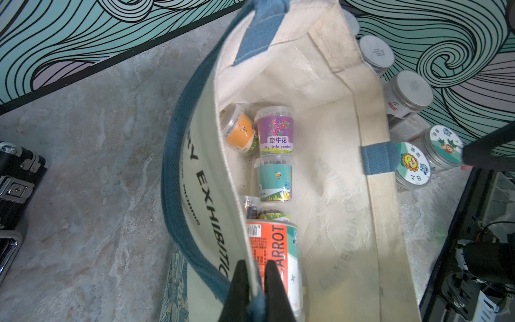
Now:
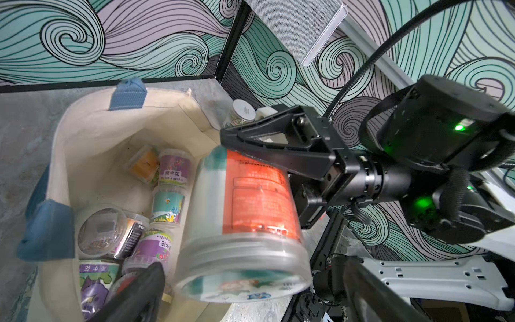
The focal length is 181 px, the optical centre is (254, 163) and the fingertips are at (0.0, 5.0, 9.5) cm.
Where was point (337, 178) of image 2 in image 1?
out of view
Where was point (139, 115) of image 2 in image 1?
[258, 64]
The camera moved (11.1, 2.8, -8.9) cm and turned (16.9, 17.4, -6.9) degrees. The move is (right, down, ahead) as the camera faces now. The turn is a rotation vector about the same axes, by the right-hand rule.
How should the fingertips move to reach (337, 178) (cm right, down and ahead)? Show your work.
Same point in image 1: out of view, so can't triangulate
Depth by eye ≈ 14.5 cm
Right of the camera = (x - centre x) × depth / focal length = (337 - 254) × 14.5 / 181 = 6.6 cm
Down from the camera = (y - centre y) × depth / focal length = (178 - 163) × 14.5 / 181 = 1.2 cm
From the fingertips = (right, down, depth) - fingertips = (6.6, 1.2, 14.5) - (0.0, 5.0, 9.5) = (6.6, -3.8, 5.0) cm
Would the fingertips close on that exact spot? no
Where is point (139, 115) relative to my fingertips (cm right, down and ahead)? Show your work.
Same point in image 1: (258, 64)
Lens distortion: small
Without the rotation = (258, 64) rotated by (-16.9, -17.4, 6.9) degrees = (212, 121)
Disparity in x = 212 - 139 = 73 px
Pixels from centre = 212 - 254 = -42 px
Depth = (focal length × move right - pixels from centre × move ahead) / disparity = (181 × 11.1 - (-42) × (-8.9)) / 73 = (2009.1 - 373.8) / 73 = 1635.3 / 73 = 22.4 cm
Right of the camera ≈ -14.2 cm
Down from the camera ≈ -5.7 cm
From the fingertips = (right, down, depth) - fingertips = (-14.2, -5.7, 22.4) - (0.0, 5.0, 9.5) = (-14.2, -10.7, 12.9) cm
Would the fingertips close on that exact spot? no
